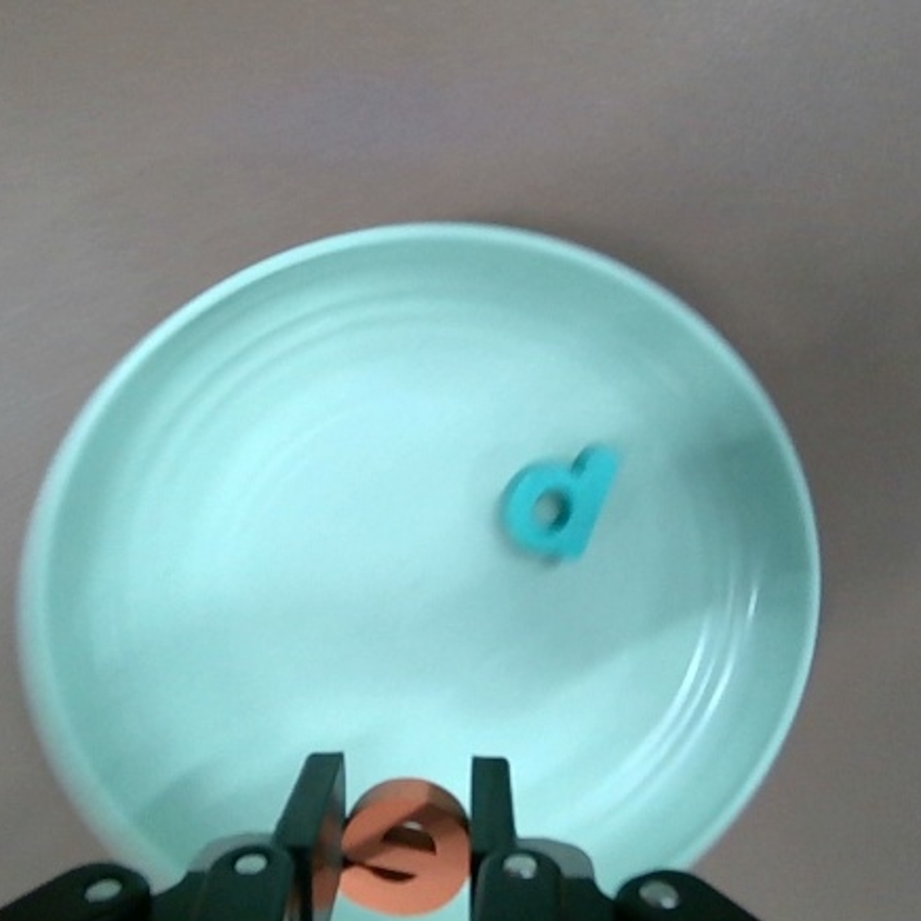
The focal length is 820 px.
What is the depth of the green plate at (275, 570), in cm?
20.2
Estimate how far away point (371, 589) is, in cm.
22.2
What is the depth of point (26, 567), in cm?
21.8
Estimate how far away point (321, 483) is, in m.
0.213
